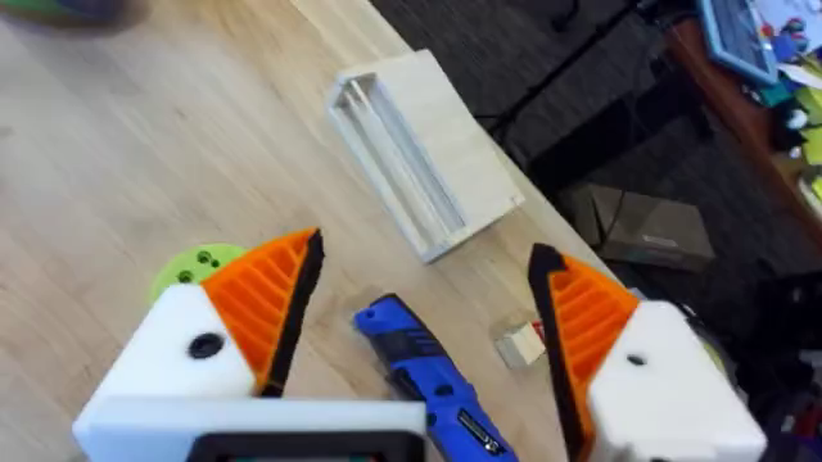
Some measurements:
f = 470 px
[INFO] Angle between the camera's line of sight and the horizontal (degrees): 57 degrees
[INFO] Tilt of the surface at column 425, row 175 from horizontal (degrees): 77 degrees
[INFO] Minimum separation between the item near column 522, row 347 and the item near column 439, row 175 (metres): 0.096 metres
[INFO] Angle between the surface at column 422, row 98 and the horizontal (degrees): 0 degrees
